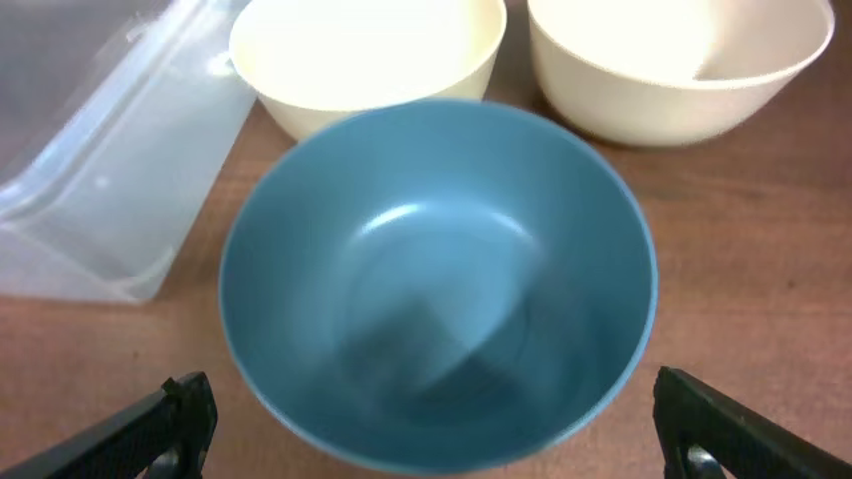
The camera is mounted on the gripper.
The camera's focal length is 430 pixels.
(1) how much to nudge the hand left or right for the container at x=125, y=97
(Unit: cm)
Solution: left: 15.2 cm
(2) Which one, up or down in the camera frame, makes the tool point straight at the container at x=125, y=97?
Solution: up
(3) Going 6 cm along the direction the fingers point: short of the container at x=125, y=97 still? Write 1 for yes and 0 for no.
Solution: 1
